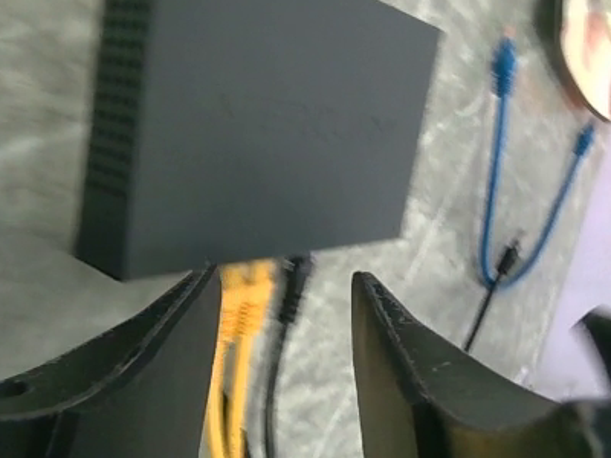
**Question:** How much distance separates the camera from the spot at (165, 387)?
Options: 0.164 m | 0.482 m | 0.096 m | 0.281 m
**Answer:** 0.096 m

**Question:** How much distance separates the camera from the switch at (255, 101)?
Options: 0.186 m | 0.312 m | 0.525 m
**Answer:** 0.186 m

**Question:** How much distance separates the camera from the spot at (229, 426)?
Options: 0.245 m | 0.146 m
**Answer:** 0.245 m

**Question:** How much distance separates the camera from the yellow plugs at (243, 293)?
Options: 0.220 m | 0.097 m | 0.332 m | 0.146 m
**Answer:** 0.220 m

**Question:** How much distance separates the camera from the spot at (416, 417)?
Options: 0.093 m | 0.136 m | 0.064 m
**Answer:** 0.064 m

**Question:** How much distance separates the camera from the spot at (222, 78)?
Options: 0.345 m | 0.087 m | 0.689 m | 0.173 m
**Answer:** 0.173 m

